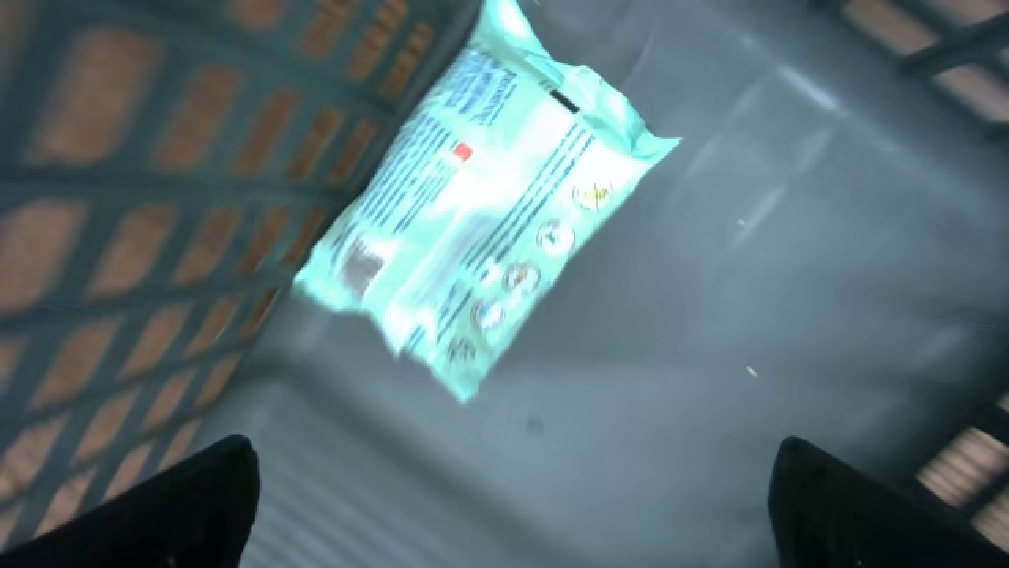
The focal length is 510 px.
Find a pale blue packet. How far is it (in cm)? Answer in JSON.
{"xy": [524, 152], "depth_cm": 17.5}
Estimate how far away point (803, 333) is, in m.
0.199
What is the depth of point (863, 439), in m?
0.200
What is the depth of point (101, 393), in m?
0.147
